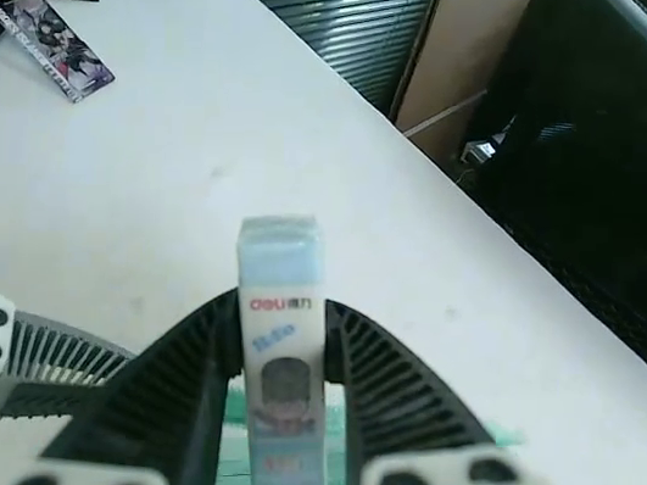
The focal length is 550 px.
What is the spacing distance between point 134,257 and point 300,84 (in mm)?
261

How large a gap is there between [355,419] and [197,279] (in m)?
0.31

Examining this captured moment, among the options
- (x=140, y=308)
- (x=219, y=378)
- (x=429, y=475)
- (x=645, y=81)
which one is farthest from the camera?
(x=645, y=81)

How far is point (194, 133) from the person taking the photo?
1.531 feet

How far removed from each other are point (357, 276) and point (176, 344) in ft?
1.05

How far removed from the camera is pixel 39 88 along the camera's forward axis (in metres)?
0.45

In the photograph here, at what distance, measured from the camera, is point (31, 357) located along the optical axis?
0.17 m

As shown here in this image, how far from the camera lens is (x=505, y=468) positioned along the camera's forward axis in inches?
3.09

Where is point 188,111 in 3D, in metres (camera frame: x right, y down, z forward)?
(-0.119, -0.116, 0.480)

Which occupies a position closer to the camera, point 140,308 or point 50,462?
point 50,462

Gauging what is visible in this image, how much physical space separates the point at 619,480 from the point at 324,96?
40.6cm

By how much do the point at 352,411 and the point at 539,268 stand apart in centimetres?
43.9

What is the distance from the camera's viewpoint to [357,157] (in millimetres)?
509

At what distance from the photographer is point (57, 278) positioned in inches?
14.03

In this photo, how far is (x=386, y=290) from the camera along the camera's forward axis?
0.43 meters

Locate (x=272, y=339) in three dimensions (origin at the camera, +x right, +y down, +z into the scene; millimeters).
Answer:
(-12, 22, 125)

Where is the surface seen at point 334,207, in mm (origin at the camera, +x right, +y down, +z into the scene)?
(9, -29, 464)

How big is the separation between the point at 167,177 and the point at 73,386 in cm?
27.9

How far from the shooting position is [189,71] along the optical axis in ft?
1.68

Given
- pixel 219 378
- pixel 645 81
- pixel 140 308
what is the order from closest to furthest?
1. pixel 219 378
2. pixel 140 308
3. pixel 645 81

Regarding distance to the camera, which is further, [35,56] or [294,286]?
[35,56]

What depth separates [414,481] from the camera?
0.08m
